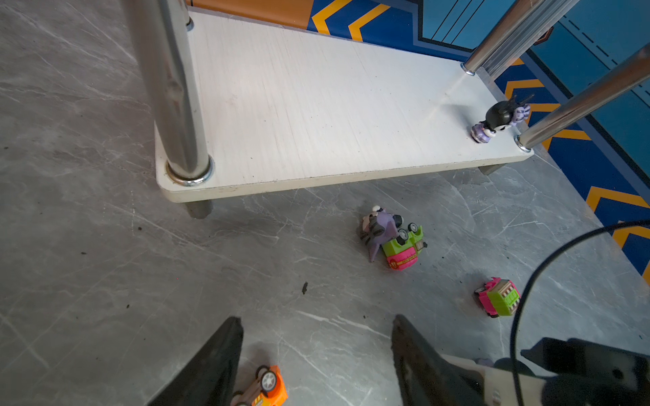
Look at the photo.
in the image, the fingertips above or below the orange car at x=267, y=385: above
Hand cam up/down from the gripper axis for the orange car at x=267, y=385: down
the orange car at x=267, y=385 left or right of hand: left
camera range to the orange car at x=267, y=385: 16 centimetres
